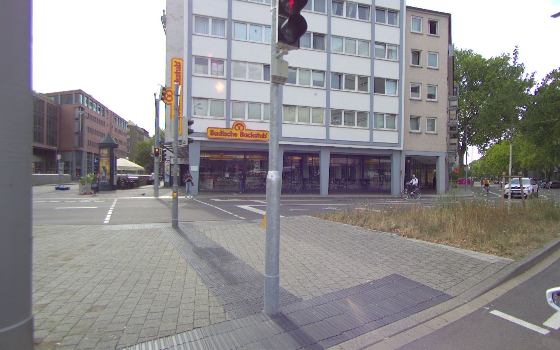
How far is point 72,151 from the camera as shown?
66.7 m

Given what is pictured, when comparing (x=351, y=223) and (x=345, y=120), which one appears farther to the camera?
(x=345, y=120)

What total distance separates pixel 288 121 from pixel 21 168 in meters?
20.1

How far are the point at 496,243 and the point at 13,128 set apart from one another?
700cm

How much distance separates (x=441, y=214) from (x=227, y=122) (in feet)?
53.7

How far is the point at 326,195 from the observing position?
724 inches

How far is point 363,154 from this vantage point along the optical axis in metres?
27.3

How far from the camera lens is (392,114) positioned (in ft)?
80.1

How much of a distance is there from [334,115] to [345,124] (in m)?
1.15

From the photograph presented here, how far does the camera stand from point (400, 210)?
9.15 meters

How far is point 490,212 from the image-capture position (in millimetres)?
7231

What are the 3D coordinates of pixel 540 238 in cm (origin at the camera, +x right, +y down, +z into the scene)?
(537, 123, 597)

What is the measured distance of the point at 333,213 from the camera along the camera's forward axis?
923 centimetres

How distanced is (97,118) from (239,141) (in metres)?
73.1

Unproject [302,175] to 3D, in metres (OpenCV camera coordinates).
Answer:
(1.94, -0.14, 27.91)

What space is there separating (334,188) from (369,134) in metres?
5.18

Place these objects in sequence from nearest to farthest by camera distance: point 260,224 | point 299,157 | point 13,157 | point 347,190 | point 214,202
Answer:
1. point 13,157
2. point 260,224
3. point 214,202
4. point 347,190
5. point 299,157

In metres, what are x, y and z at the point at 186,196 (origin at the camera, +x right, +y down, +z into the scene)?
(-5.48, 1.05, 16.38)

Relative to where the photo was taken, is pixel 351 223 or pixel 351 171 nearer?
pixel 351 223

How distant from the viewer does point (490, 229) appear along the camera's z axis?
6180 millimetres

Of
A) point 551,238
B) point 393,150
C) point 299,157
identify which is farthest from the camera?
point 299,157

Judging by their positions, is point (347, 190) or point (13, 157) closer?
point (13, 157)

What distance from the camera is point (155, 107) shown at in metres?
18.8
